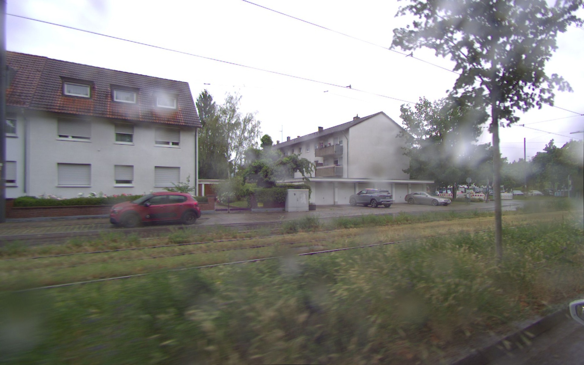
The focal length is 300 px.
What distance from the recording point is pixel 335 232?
1051 cm

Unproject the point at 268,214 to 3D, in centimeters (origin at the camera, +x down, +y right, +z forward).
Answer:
(171, -153, 1805)

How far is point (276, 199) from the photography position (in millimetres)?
21272

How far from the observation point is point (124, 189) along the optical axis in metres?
20.8

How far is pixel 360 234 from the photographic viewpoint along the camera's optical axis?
9.75 meters

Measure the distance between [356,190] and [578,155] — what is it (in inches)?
1946

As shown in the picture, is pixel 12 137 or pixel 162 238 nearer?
pixel 162 238

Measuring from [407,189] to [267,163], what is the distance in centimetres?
2063

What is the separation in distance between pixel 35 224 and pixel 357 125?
33.6 m

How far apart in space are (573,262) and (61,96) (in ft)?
84.0

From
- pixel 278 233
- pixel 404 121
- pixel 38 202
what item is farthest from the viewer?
pixel 404 121

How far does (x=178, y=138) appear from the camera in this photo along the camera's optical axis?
22.7 meters

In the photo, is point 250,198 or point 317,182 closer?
point 250,198

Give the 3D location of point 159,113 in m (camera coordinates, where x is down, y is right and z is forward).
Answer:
(-5.04, -9.97, 22.09)

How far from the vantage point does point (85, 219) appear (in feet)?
51.2

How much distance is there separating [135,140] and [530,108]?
22.3 metres

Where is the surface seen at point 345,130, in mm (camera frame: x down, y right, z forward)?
(-6822, 6616, 38892)

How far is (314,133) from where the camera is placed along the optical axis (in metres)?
44.3

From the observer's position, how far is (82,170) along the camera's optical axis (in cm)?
1976

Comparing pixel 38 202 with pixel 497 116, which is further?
pixel 38 202

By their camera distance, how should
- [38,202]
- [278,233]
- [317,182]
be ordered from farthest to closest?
[317,182], [38,202], [278,233]

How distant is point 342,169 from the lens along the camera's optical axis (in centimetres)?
3946

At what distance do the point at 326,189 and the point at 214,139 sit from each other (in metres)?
19.4
